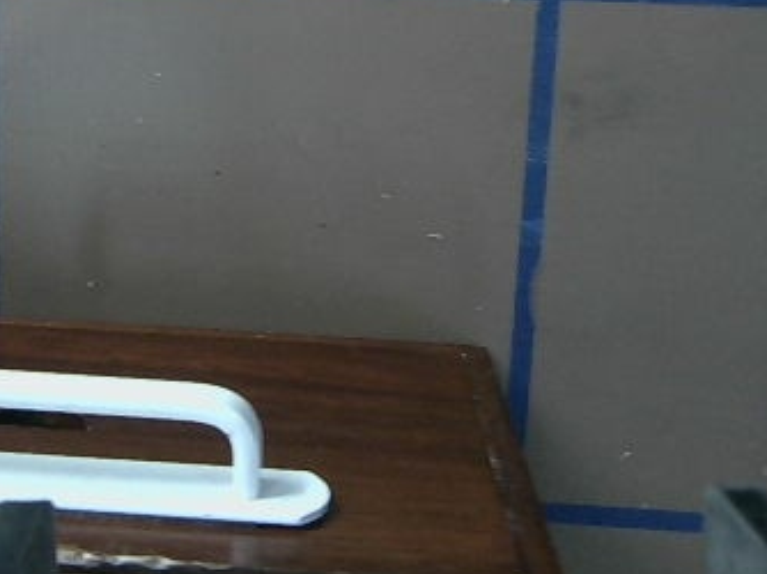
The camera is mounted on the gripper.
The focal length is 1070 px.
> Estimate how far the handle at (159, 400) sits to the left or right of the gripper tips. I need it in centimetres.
Left by 5.5 centimetres.
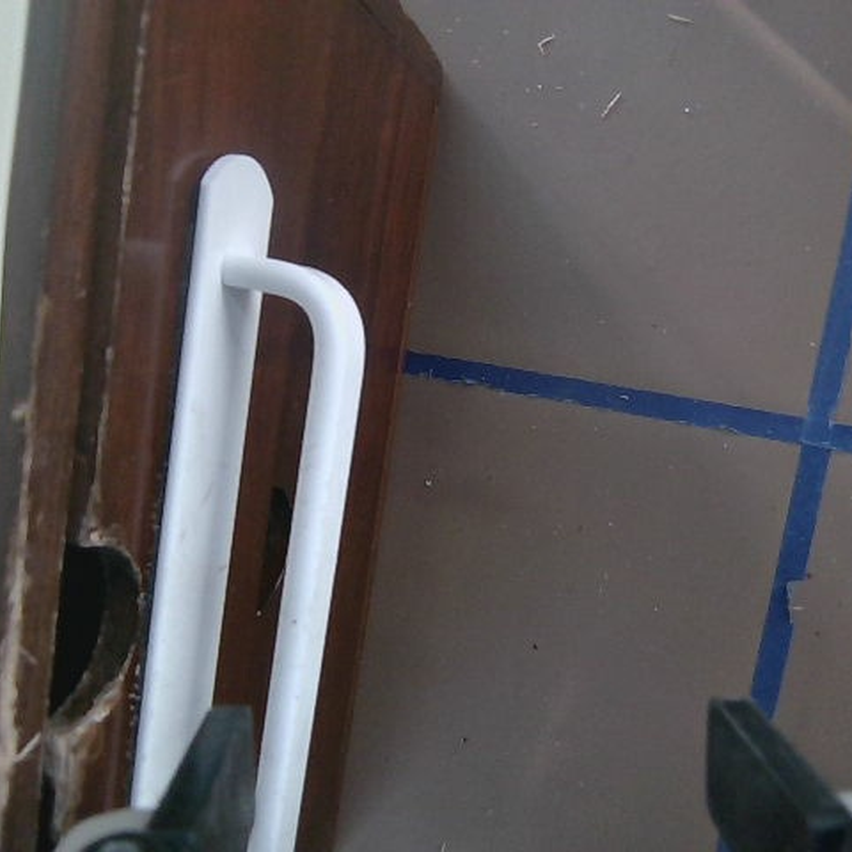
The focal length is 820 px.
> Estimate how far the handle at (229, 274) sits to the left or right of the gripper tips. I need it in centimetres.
Left by 5.4 centimetres.
